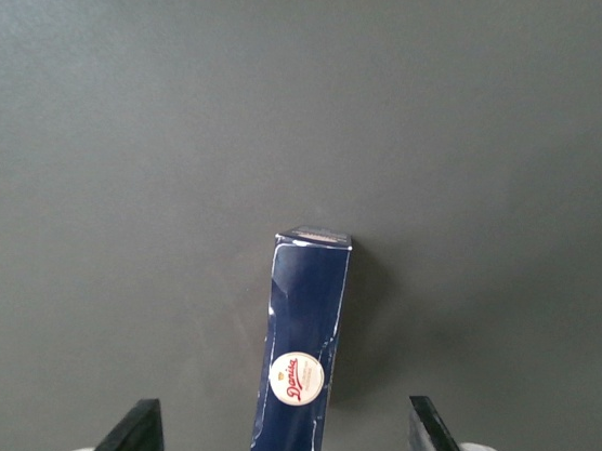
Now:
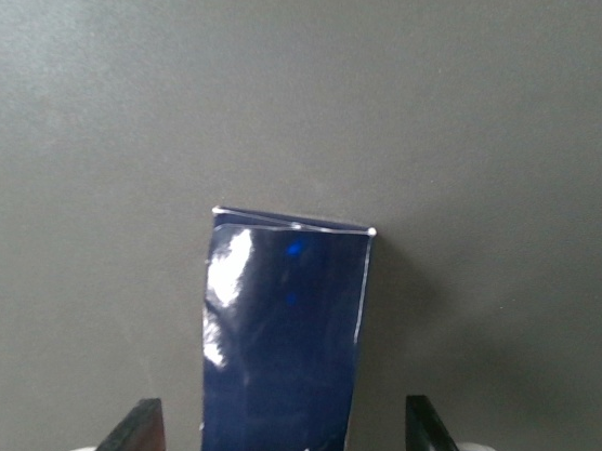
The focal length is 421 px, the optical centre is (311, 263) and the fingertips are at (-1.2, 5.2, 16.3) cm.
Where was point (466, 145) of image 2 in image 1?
[413, 187]
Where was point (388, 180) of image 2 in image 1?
[363, 207]
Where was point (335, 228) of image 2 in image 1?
[332, 245]
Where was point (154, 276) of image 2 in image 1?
[208, 264]
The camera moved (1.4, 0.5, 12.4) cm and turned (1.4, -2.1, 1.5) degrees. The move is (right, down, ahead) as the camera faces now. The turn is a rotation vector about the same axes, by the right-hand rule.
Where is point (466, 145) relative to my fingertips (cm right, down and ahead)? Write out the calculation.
Same point in image 1: (413, 187)
Lens distortion: small
Corrected for the turn = (413, 187) rotated by (-1.4, 2.1, -1.5) degrees = (427, 194)
Shift in y = 194 - 145 = 49 px
Pixels from centre = 194 - 263 = -69 px
Depth = (focal length · move down - pixels from centre · move ahead) / shift = (421 · 0.5 - (-69) · 12.4) / 49 = (210.5 - (-855.6)) / 49 = 1066.1 / 49 = 21.8 cm
Right of the camera = (x - centre x) · depth / focal length = (466 - 311) · 21.8 / 421 = 8.0 cm
Down from the camera = (y - centre y) · depth / focal length = (145 - 263) · 21.8 / 421 = -6.1 cm
Offset = (right, down, depth) - fingertips = (8.0, -6.1, 21.8) - (-1.2, 5.2, 16.3) = (9.2, -11.3, 5.5) cm
Would closing now pinch that exact spot? no
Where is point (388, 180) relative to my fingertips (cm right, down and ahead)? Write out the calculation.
Same point in image 1: (363, 207)
Lens distortion: small
Corrected for the turn = (363, 207) rotated by (-1.4, 2.1, -1.5) degrees = (377, 216)
Shift in y = 216 - 180 = 36 px
Pixels from centre = 216 - 263 = -47 px
Depth = (focal length · move down - pixels from centre · move ahead) / shift = (421 · 0.5 - (-47) · 12.4) / 36 = (210.5 - (-582.8)) / 36 = 793.3 / 36 = 22.0 cm
Right of the camera = (x - centre x) · depth / focal length = (388 - 311) · 22.0 / 421 = 4.0 cm
Down from the camera = (y - centre y) · depth / focal length = (180 - 263) · 22.0 / 421 = -4.3 cm
Offset = (right, down, depth) - fingertips = (4.0, -4.3, 22.0) - (-1.2, 5.2, 16.3) = (5.2, -9.5, 5.7) cm
Would closing now pinch that exact spot? no
